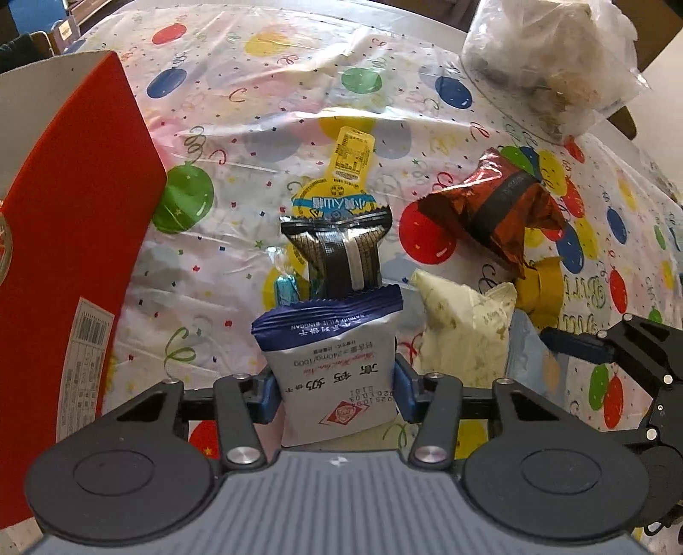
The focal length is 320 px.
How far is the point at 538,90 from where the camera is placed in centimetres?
25.7

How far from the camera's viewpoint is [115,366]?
146 mm

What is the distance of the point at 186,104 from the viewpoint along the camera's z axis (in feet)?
0.68

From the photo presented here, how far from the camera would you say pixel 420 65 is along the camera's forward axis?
27.1cm

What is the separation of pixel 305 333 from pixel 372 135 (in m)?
0.17

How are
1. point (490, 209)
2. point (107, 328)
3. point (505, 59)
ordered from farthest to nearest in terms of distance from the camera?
point (505, 59) → point (490, 209) → point (107, 328)

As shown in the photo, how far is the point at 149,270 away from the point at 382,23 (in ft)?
1.24

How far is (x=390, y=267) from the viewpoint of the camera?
0.634 ft

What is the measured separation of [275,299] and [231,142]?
0.389ft

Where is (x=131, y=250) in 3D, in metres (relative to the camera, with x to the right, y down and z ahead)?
(-0.120, -0.020, 0.158)

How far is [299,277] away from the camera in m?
0.18

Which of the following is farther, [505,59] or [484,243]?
[505,59]

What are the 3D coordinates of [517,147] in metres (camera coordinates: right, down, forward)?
(0.175, -0.134, 0.256)

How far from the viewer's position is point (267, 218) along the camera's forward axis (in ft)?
0.62

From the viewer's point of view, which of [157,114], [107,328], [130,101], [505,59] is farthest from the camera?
[505,59]

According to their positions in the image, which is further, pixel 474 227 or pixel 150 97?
pixel 150 97

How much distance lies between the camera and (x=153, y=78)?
8.35 inches

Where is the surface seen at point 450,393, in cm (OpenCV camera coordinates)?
(3.4, 3.3, 8.8)

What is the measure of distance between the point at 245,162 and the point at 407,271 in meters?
0.13

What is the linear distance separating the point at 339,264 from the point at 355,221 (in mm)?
26

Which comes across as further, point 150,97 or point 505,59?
point 505,59

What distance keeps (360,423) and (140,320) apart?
0.433 feet

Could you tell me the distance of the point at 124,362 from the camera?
148 millimetres
